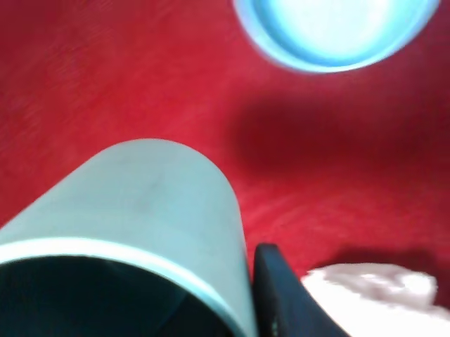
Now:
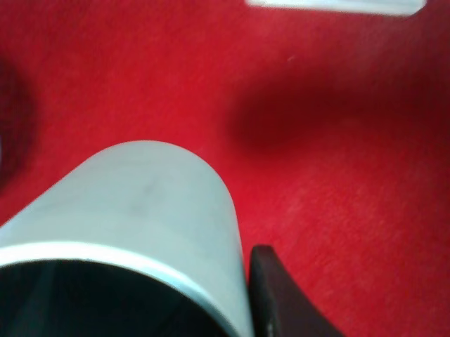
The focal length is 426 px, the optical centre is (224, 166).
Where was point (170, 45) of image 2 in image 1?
out of view
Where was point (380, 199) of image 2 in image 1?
out of view
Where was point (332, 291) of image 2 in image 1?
out of view
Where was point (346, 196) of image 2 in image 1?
out of view
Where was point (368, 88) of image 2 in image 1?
out of view
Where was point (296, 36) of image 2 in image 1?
out of view
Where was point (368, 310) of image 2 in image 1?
out of view
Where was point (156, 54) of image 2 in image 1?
out of view
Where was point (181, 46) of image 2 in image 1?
out of view
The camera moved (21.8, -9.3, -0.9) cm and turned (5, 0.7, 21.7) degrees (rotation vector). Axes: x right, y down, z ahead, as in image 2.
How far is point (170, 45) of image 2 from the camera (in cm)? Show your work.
Same point in image 1: out of view, so can't triangulate
Depth ≈ 30.8 cm
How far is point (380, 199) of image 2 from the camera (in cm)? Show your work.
Same point in image 1: out of view, so can't triangulate
Depth ≈ 31.6 cm
